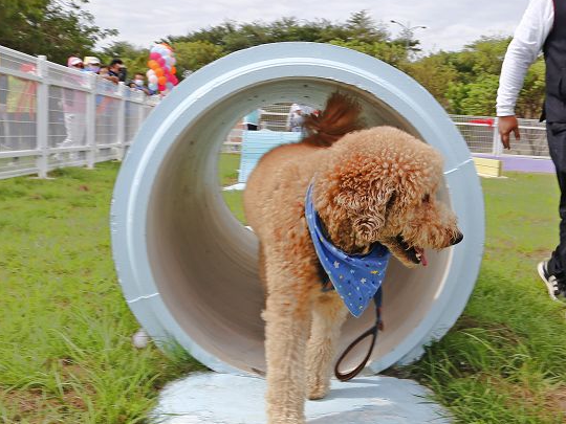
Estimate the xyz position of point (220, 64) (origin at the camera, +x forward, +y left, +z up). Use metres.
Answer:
(3.12, 0.27, 0.64)

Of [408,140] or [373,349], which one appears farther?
[373,349]

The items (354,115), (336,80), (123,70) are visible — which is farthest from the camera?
(123,70)

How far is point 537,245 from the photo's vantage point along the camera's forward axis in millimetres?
6506

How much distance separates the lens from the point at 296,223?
2622mm

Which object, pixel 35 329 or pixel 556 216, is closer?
pixel 35 329

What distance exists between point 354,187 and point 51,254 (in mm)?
3442

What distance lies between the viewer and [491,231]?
7311 millimetres

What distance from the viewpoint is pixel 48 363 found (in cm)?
311

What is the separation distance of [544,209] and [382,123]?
20.1ft

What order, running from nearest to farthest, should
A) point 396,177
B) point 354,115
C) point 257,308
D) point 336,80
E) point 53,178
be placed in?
point 396,177
point 336,80
point 354,115
point 257,308
point 53,178

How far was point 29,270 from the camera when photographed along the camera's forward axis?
188 inches

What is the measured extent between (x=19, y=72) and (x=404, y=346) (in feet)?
26.9

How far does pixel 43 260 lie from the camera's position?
16.6 ft

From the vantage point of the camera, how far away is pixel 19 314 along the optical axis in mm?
3736

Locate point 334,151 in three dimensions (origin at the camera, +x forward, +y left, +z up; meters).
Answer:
(2.54, -0.19, 0.22)

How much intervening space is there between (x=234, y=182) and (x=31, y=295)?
767cm

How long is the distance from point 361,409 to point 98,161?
12.8 meters

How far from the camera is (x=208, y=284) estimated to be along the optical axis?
447 centimetres

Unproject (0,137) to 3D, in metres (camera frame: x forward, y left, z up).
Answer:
(9.29, 3.54, 0.94)

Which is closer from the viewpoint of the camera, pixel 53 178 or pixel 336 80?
pixel 336 80

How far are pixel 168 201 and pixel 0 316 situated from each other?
106cm

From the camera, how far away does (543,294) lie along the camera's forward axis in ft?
14.6
